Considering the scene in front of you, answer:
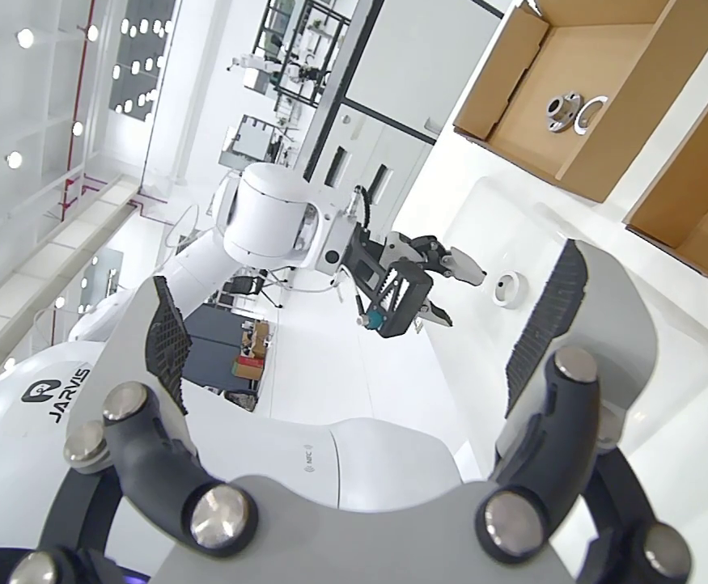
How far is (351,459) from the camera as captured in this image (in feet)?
1.683

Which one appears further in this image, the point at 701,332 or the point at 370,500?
the point at 370,500

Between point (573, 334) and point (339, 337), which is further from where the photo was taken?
point (339, 337)

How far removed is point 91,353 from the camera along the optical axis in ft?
1.536

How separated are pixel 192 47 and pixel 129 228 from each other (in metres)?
2.869

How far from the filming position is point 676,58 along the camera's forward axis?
327 millimetres

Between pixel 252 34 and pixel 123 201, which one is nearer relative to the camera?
pixel 252 34

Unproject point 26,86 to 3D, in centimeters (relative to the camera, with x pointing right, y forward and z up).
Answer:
(-378.1, 422.4, 233.0)

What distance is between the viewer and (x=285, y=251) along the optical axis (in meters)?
0.428

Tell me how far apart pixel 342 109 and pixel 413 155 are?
0.891ft

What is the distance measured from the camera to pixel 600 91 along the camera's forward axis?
439mm

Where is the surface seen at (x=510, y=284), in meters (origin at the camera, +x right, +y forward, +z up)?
(0.201, 0.503, 0.007)

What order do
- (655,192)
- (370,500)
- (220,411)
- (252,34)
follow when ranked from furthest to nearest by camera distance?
(252,34) > (220,411) > (370,500) > (655,192)

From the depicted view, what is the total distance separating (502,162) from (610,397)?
1.969 feet

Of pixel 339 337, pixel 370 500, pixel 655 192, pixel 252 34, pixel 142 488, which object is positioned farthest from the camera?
pixel 252 34

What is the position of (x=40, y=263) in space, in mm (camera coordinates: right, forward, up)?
(-4141, 5135, 365)

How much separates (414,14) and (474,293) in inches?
30.63

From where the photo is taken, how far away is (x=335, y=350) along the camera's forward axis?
3459 mm

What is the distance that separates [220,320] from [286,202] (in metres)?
5.968

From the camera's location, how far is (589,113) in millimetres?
443

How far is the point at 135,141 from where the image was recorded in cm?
585.8

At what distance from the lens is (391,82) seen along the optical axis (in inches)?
39.31

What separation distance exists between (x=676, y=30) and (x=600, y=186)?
0.161 meters
